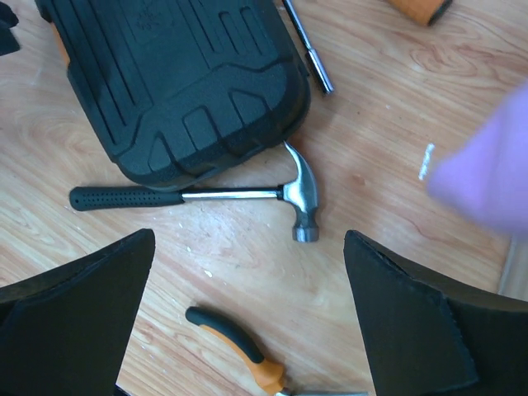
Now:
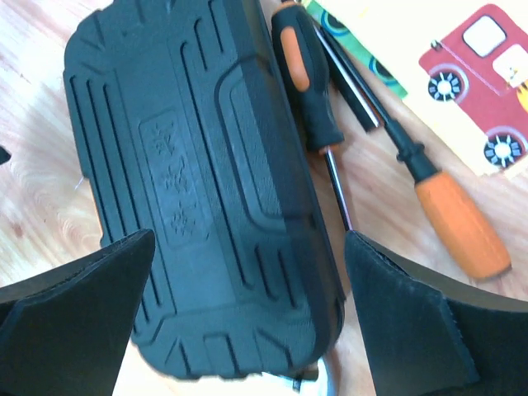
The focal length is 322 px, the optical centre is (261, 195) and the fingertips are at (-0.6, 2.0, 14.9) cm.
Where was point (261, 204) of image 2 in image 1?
out of view
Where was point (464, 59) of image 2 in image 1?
out of view
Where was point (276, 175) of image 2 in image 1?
out of view
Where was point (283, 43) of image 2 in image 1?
out of view
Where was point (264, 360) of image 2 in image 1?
[243, 116]
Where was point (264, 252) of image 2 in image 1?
[228, 16]
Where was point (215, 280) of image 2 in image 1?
[186, 58]
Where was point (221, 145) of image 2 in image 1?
out of view
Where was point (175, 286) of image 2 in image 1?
[148, 79]
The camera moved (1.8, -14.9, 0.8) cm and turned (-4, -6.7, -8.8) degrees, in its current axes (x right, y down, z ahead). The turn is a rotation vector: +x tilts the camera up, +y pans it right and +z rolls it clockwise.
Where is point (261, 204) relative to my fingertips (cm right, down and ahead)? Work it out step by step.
Same point in image 1: out of view, so can't triangulate
Estimated depth ≈ 17.0 cm
Right of the camera = (x − centre x) × depth / focal length = (261 − 261) × 17.0 / 322 = 0.0 cm
Down from the camera = (y − centre y) × depth / focal length = (204 − 195) × 17.0 / 322 = 0.5 cm
Offset = (right, down, depth) − fingertips = (0.0, 0.5, 17.0) − (-0.6, 2.0, 14.9) = (0.6, -1.5, 2.1) cm
Would the fingertips close on that exact spot? no
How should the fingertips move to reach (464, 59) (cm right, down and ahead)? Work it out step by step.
Same point in image 1: out of view, so can't triangulate
Estimated depth ≈ 18.6 cm
Right of the camera ≈ 11.9 cm
Down from the camera ≈ -8.0 cm
Offset = (right, down, depth) − fingertips = (11.9, -8.0, 18.6) − (-0.6, 2.0, 14.9) = (12.5, -10.0, 3.7) cm
Would the fingertips close on that exact spot? no
